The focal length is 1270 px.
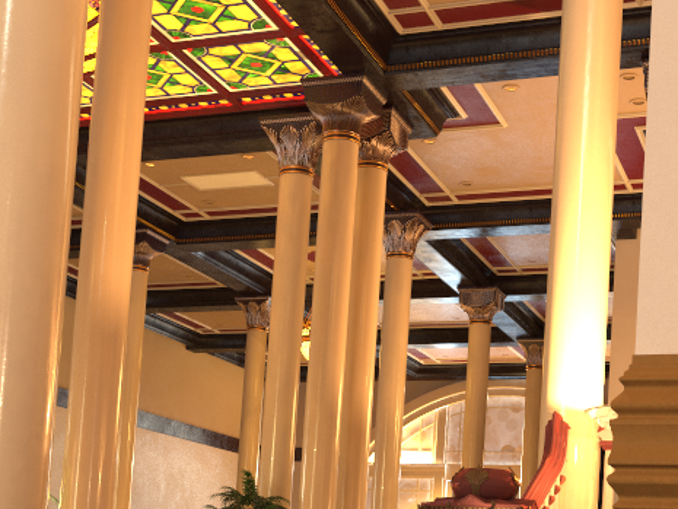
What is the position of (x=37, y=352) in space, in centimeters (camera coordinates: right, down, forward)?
(-82, 27, 349)

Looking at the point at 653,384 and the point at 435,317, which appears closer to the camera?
the point at 653,384

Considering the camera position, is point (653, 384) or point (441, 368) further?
point (441, 368)

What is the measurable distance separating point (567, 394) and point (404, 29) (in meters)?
5.95

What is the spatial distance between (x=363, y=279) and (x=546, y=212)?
466cm

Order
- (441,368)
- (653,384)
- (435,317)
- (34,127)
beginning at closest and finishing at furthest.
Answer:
(653,384)
(34,127)
(435,317)
(441,368)

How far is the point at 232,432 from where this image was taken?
29.1 meters

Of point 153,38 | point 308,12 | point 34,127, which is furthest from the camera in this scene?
point 153,38

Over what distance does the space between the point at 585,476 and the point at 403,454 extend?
893 inches

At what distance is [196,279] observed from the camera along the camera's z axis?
73.0ft

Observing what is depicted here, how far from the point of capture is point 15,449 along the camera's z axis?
3.39 m

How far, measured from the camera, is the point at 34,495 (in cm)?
342

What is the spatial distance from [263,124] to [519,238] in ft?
20.2

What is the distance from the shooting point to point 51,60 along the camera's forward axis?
3.68 meters

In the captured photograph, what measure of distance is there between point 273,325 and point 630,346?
5917 millimetres

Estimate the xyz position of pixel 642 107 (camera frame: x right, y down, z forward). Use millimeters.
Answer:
(3152, -1501, 13759)

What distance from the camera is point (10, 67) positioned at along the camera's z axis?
3.62 meters

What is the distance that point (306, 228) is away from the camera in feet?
44.5

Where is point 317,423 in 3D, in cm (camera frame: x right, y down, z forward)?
(-19, 158, 1189)

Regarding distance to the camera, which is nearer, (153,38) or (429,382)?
(153,38)

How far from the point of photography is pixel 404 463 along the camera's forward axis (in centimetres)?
2919

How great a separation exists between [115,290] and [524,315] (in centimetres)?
1549

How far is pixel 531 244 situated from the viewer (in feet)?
62.4
